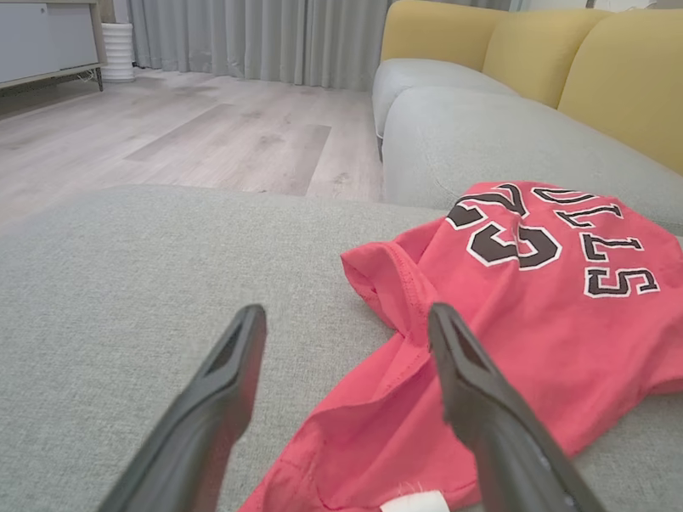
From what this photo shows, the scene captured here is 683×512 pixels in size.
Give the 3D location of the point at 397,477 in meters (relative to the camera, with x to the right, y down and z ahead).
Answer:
(0.024, 0.095, 0.171)

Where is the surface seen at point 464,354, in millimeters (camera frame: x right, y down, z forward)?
(25, 20, 84)

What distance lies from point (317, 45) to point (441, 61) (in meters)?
1.431

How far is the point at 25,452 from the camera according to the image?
0.177 m

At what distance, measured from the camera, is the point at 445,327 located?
0.093 m

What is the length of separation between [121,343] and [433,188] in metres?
0.552

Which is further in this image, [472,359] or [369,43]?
[369,43]

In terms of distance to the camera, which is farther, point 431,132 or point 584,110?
point 584,110

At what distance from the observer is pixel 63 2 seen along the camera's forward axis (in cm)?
216.8

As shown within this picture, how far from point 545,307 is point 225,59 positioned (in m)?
3.868

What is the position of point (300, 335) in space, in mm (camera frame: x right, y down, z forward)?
(-25, 48, 248)

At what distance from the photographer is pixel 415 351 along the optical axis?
212mm

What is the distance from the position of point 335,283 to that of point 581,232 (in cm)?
18.2

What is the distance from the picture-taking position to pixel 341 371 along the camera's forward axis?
22.7 centimetres

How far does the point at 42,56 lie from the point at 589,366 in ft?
8.888

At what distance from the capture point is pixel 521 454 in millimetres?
63

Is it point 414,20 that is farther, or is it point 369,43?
point 369,43

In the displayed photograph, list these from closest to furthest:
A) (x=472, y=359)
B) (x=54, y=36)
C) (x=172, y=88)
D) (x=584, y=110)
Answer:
(x=472, y=359) → (x=584, y=110) → (x=54, y=36) → (x=172, y=88)

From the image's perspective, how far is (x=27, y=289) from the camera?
0.915 ft

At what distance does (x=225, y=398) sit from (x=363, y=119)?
268.5cm

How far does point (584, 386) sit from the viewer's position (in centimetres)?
21.0

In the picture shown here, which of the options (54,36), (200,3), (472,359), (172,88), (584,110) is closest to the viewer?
(472,359)

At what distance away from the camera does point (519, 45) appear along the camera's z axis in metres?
1.984
